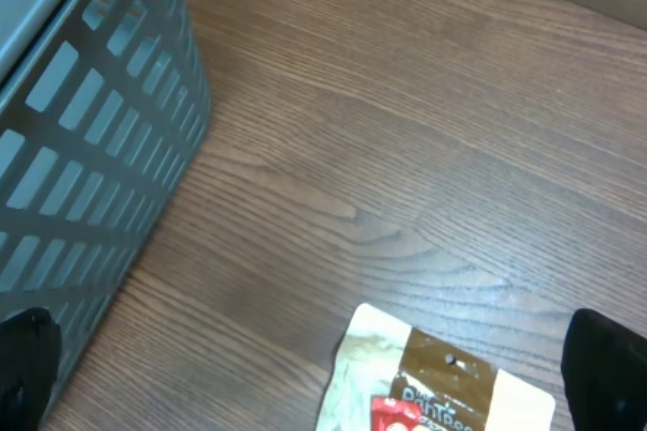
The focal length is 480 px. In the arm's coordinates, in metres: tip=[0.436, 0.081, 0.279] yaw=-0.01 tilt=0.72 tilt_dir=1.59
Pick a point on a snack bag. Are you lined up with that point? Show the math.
Snack bag: pixel (396, 364)
Spot straight below the gripper: (312, 309)
Gap right in the image ≈ 0.063 m
Gap up in the image ≈ -0.038 m
Image right, in the arm's axes = (cos(yaw), sin(yaw)) = (cos(-0.01), sin(-0.01)) = (1.000, -0.010)
Image up, in the arm's axes = (-sin(yaw), cos(yaw)) = (0.010, 1.000)
Move = gap right · image right + gap up · image up = 0.063 · (1.000, -0.010) + (-0.038) · (0.010, 1.000) = (0.063, -0.039) m
New position = tip + move = (0.436, 0.081) + (0.063, -0.039) = (0.499, 0.042) m
Length of the move = √(0.063² + (-0.039)²) = 0.074 m
Lined up (within 0.02 m)? 0.074 ≥ 0.02, so no
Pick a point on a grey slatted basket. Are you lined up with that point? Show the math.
Grey slatted basket: pixel (16, 174)
Spot straight below the gripper: (312, 309)
Gap right in the image ≈ -0.109 m
Gap up in the image ≈ 0.051 m
Image right, in the arm's axes = (cos(yaw), sin(yaw)) = (cos(-0.01), sin(-0.01)) = (1.000, -0.010)
Image up, in the arm's axes = (-sin(yaw), cos(yaw)) = (0.010, 1.000)
Move = gap right · image right + gap up · image up = -0.109 · (1.000, -0.010) + 0.051 · (0.010, 1.000) = (-0.108, 0.052) m
New position = tip + move = (0.436, 0.081) + (-0.108, 0.052) = (0.328, 0.133) m
Length of the move = √((-0.108)² + 0.052²) = 0.120 m
Lined up (within 0.02 m)? 0.120 ≥ 0.02, so no
